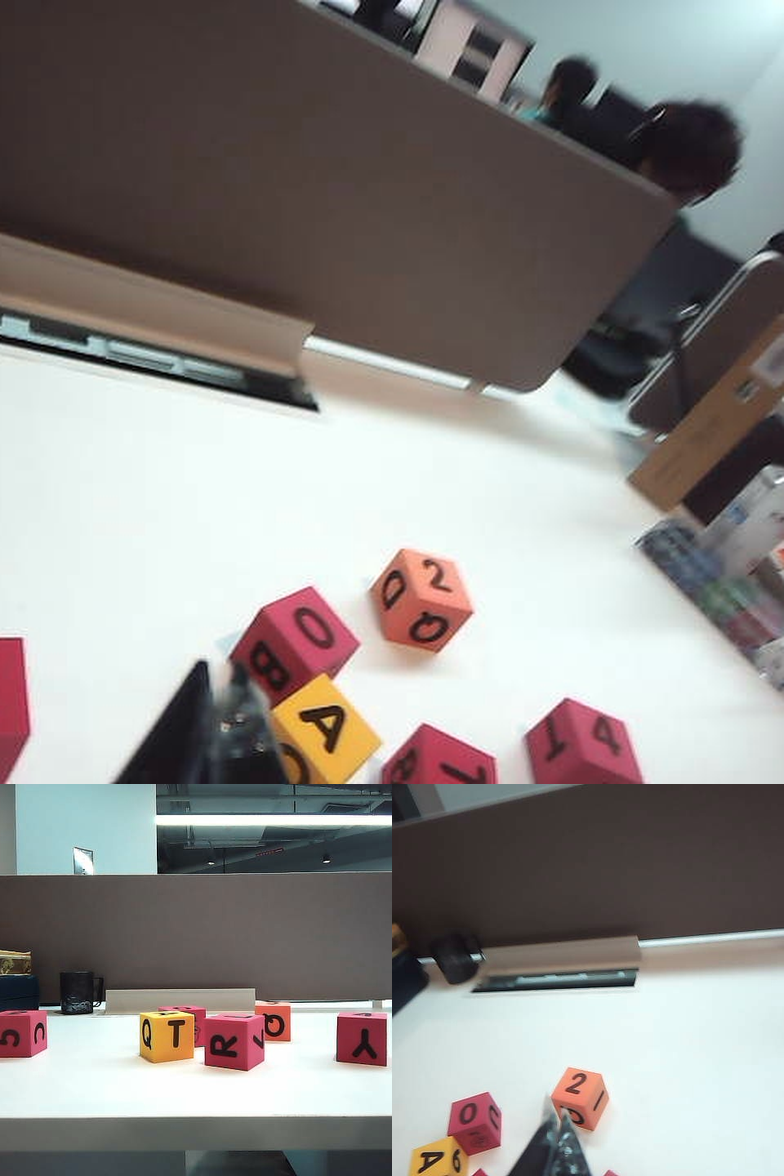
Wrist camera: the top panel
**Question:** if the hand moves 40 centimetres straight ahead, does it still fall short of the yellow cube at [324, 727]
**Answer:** no

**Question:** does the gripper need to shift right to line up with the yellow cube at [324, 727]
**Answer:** yes

